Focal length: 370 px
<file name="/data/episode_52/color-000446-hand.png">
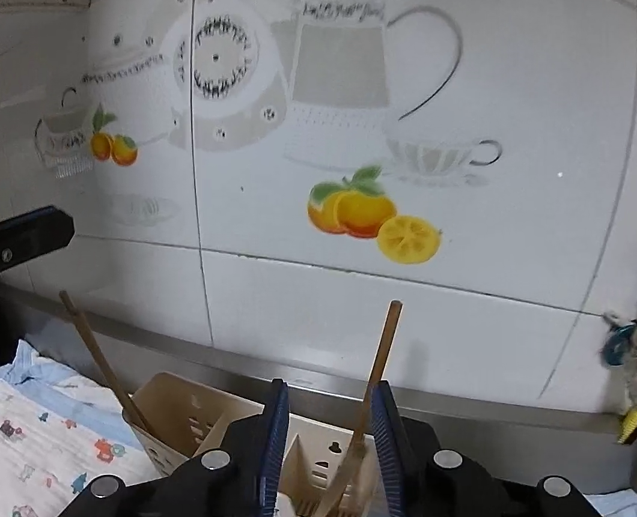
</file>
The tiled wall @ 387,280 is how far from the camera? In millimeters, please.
286 mm
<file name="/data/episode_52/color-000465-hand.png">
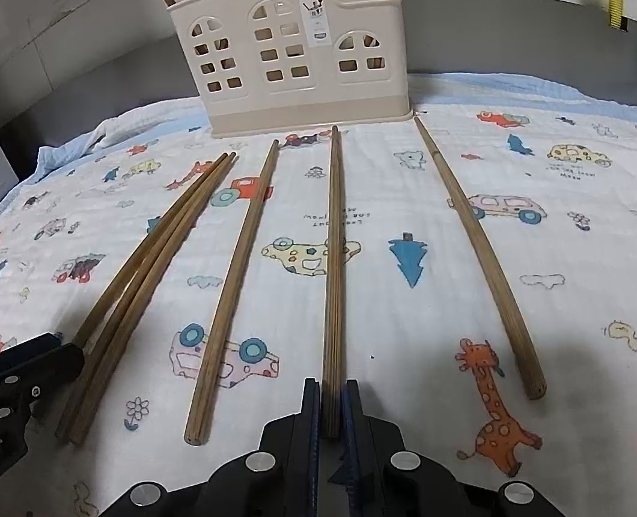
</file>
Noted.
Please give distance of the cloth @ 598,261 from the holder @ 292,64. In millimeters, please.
261 mm
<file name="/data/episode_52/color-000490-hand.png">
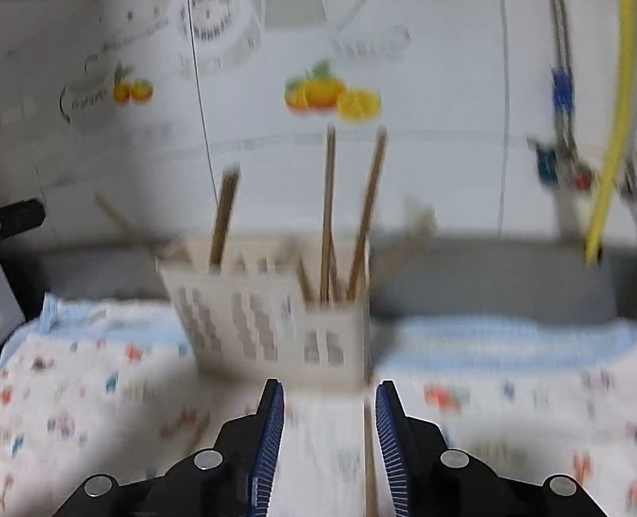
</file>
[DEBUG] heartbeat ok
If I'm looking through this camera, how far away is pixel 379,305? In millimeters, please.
434 mm
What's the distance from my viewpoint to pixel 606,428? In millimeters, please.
251 mm
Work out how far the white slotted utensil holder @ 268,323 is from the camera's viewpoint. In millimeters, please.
320 mm
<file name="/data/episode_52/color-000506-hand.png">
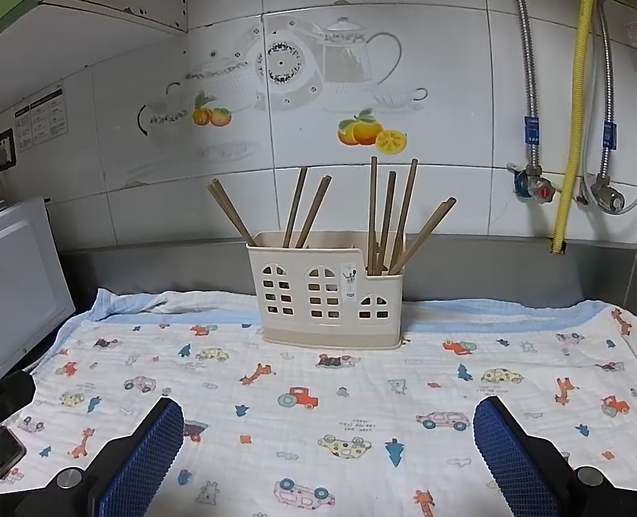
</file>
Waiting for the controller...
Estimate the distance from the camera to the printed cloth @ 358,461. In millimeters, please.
309 mm
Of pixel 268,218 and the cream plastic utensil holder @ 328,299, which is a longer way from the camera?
pixel 268,218
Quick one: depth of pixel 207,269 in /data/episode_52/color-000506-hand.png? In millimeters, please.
605 mm
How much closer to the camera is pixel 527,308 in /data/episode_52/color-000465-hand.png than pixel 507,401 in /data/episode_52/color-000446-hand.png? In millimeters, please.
164 mm
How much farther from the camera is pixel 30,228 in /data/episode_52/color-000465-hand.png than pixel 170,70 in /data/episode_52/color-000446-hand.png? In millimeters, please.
59 mm
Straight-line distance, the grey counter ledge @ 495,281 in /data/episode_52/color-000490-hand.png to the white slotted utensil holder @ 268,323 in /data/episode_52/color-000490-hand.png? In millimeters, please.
262 mm
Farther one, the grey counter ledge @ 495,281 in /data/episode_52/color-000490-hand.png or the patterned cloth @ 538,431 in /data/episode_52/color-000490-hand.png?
the grey counter ledge
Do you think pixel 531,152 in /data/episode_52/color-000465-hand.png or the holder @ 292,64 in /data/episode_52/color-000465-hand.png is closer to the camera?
pixel 531,152 in /data/episode_52/color-000465-hand.png
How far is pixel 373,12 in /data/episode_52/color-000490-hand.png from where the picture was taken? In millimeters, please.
310 mm
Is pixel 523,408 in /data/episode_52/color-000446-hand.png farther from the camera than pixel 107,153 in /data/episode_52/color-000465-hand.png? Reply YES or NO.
NO
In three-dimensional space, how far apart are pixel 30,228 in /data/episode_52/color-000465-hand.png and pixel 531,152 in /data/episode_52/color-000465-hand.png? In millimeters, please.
478 mm
